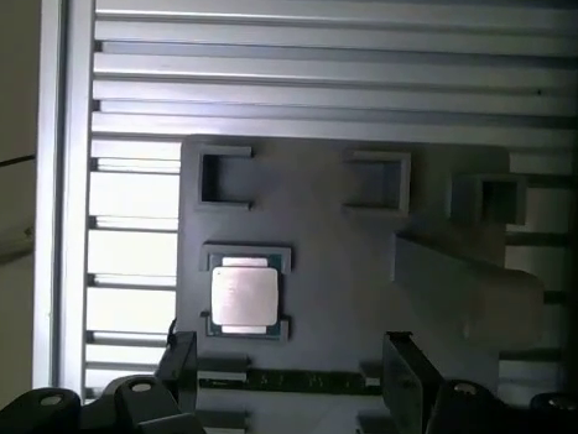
[request] Which sits in front relative to the camera, the grey fixture tray at (326, 205) or the point at (15, 286)?
[reply] The grey fixture tray at (326, 205).
[request] Which sits in front relative to the camera, the cpu at (241, 296) or the point at (8, 79)?
[reply] The cpu at (241, 296).
[request] Which sits in front relative to the camera, the point at (180, 68) or the point at (1, 58)?
[reply] The point at (180, 68).
[request] Which sits in front relative to the camera, the point at (422, 156) or the point at (430, 299)?
[reply] The point at (430, 299).
[request] Estimate the camera's range to the point at (319, 275).
[reply] 32.8 centimeters.
[request] Can you estimate how far the cpu at (241, 296) is from the grey fixture tray at (326, 205)?
[reply] 8.0 centimeters.
